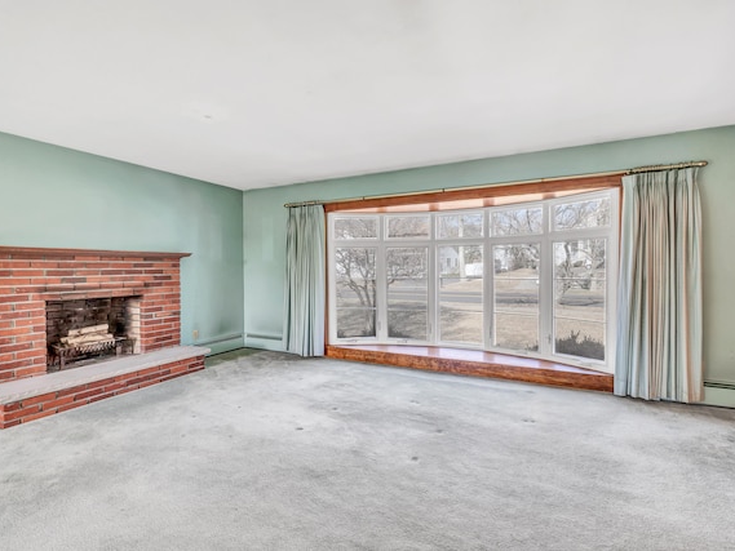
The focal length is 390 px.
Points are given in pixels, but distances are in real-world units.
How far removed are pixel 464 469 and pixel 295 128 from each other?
2.97m

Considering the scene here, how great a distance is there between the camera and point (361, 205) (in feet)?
17.1

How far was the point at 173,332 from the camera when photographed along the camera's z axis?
489cm

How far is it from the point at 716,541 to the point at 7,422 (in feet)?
15.2

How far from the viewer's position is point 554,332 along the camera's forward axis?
14.9 feet

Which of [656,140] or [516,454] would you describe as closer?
[516,454]

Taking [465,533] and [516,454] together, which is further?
[516,454]

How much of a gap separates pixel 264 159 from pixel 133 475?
127 inches

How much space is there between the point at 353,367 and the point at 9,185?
3.96 m

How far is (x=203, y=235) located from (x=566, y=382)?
4.85 m

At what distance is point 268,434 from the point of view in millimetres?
2935

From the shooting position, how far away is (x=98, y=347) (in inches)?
165

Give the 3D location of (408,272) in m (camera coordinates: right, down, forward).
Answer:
(0.57, -0.04, 5.46)

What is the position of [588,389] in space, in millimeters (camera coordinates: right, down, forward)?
(2242, 1158, 4018)

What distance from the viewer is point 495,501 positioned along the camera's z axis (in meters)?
2.14

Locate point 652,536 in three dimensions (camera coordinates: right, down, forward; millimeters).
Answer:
(1357, 1244, 1891)

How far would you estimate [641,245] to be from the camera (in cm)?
374

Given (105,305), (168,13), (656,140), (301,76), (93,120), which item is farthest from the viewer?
(105,305)

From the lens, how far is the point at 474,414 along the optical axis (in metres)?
3.37

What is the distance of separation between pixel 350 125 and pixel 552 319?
3141 millimetres

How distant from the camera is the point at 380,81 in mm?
2585

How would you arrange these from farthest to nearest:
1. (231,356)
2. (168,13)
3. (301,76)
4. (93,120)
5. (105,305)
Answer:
(231,356) > (105,305) > (93,120) > (301,76) > (168,13)

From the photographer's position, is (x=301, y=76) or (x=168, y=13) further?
(x=301, y=76)
